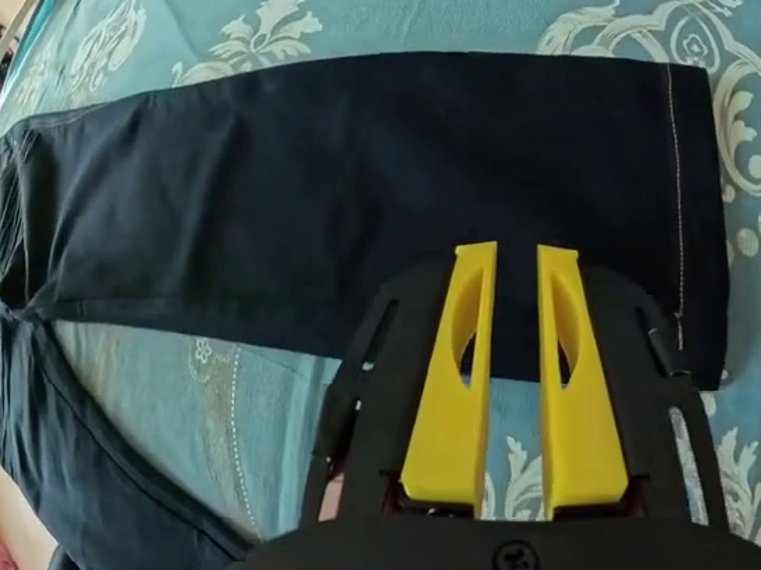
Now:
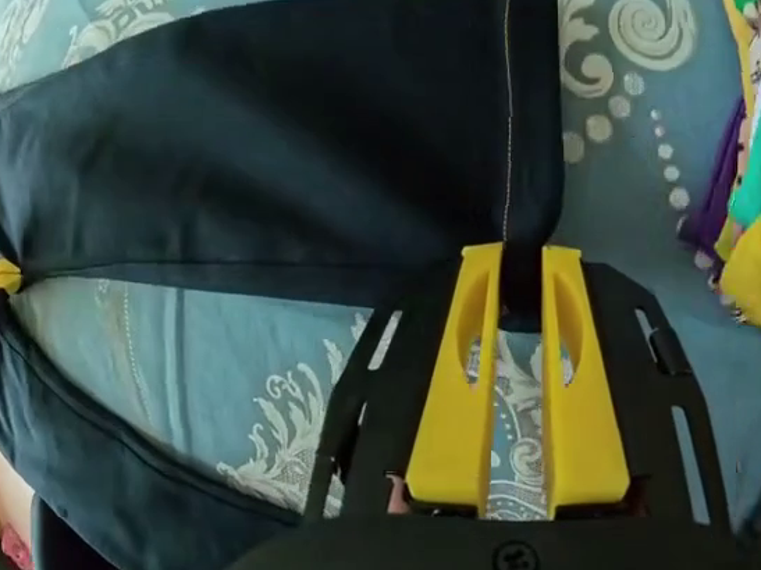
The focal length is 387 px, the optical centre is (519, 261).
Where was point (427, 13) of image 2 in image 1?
[611, 104]
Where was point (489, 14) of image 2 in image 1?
[668, 111]
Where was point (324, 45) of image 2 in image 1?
[510, 124]
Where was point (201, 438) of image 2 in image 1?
hidden
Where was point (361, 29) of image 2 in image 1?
[547, 113]
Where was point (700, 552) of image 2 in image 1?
on the gripper
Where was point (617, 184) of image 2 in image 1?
out of view
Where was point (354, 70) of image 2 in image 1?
[546, 153]
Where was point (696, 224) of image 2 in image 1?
out of view
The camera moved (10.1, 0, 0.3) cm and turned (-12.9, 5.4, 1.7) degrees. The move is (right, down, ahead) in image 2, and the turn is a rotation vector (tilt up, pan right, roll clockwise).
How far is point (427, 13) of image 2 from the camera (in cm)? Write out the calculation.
Match in image 1: (611, 104)
Lens distortion: too large to triangulate
Estimated depth ~ 23.0 cm
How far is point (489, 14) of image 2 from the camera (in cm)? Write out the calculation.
Match in image 1: (668, 111)
Lens distortion: too large to triangulate
Estimated depth ~ 23.2 cm
